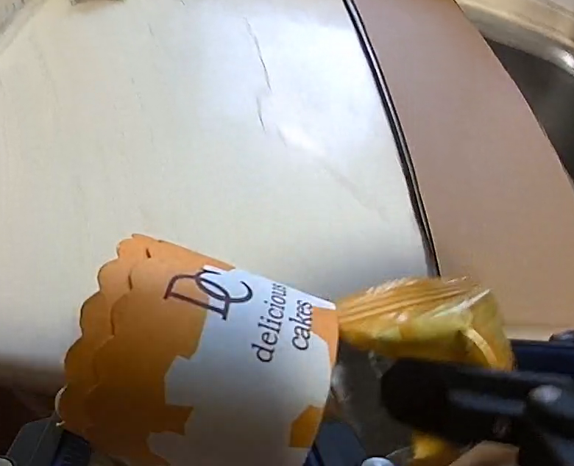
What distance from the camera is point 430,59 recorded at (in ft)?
1.435

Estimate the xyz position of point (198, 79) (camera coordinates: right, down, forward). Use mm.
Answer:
(-67, -125, 348)

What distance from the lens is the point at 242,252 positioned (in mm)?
255

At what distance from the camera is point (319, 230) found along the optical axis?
275 mm

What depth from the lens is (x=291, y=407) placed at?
3.23 inches

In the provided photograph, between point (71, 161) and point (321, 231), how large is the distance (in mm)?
168

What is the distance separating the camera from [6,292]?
0.212 metres

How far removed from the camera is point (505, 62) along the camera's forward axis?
0.633 meters

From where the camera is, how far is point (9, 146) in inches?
10.80

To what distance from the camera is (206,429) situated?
0.260ft

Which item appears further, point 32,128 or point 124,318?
point 32,128

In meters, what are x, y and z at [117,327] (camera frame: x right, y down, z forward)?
(-0.031, 0.018, 0.080)

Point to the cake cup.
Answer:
(202, 365)

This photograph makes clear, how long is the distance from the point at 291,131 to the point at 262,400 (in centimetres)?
26.5

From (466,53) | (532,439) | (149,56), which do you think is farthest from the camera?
(466,53)

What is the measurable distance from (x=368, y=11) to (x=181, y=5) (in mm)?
211

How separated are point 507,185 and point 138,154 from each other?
0.925 feet
